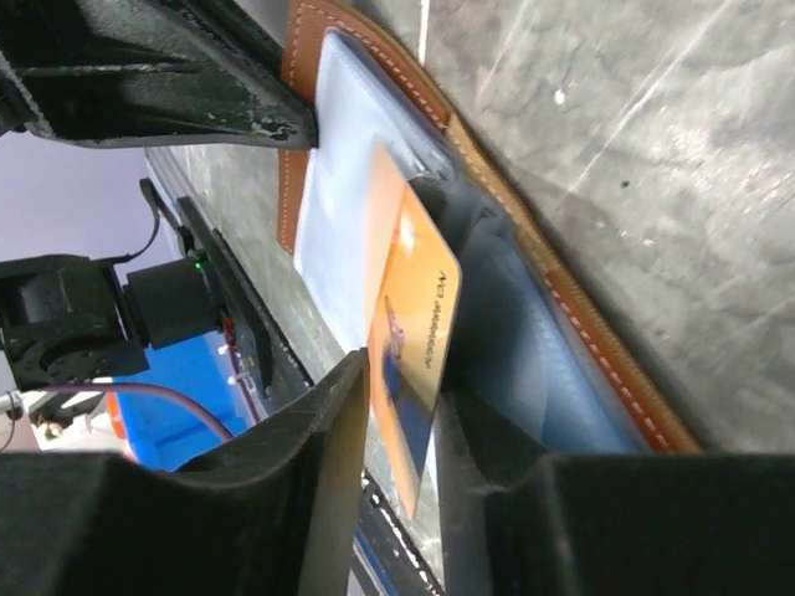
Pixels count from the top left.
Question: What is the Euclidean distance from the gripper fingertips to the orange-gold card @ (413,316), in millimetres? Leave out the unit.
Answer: 30

